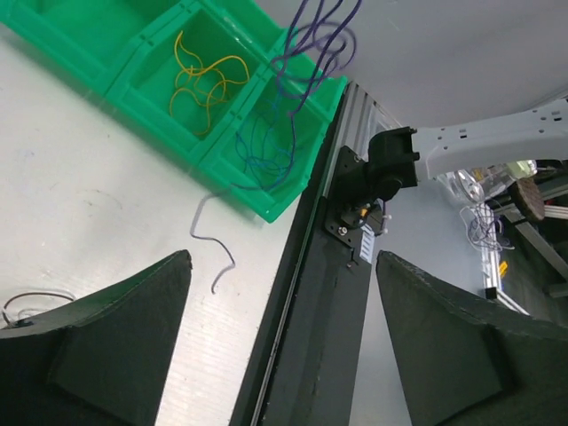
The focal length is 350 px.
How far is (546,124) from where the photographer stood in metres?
0.419

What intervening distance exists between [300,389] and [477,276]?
587 mm

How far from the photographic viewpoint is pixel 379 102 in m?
0.805

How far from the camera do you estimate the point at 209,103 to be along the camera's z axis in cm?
49.1

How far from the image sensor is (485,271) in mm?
844

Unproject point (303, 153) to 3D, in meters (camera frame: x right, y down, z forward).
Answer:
(0.024, -0.092, 0.497)

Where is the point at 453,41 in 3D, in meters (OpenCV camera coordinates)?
(0.321, -0.339, 0.660)

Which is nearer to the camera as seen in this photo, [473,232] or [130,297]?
[130,297]

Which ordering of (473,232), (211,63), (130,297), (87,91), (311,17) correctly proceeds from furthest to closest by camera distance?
(473,232)
(311,17)
(211,63)
(87,91)
(130,297)

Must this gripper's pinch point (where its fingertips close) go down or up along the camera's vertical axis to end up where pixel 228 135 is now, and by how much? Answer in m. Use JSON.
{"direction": "up", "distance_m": 0.113}

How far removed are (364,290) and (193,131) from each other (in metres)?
0.349

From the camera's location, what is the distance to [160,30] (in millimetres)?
384

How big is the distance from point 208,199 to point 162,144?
0.087 m

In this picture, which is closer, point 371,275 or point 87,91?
point 87,91

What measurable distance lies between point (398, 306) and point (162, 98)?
0.424 m

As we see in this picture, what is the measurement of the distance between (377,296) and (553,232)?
11.620ft

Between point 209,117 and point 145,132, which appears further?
point 209,117

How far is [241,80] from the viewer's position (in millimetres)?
501

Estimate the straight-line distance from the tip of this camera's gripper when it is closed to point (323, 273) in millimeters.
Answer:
374

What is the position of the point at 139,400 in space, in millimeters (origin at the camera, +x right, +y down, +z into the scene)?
(-42, 53, 100)

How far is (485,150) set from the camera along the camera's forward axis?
44.9 cm

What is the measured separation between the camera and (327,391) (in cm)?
44.4

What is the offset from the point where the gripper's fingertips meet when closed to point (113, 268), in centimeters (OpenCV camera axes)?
(-17.1, 3.3, 19.7)

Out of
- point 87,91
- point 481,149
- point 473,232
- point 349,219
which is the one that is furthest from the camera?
point 473,232

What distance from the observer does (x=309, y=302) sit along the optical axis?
480 mm

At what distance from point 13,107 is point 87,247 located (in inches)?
6.15

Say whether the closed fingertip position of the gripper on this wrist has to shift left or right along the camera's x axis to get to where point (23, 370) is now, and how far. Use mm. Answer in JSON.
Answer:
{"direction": "left", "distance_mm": 41}
